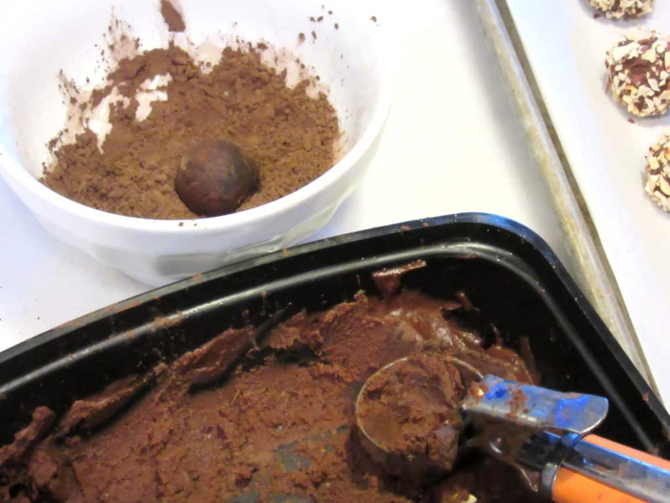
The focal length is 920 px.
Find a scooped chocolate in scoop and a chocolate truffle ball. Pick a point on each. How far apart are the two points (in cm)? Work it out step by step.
Scooped chocolate in scoop: pixel (415, 411), depth ≈ 30.8 cm
Chocolate truffle ball: pixel (216, 177), depth ≈ 33.3 cm
Gap in the image plane ≈ 10.6 cm
Depth gap = 33.3 − 30.8 = 2.5 cm
Straight-line distance = √(gap in the image plane² + depth gap²) = √(10.6² + 2.5²) = 10.9 cm
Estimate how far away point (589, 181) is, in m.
0.393
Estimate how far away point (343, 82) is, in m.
0.359
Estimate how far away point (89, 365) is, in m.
0.300
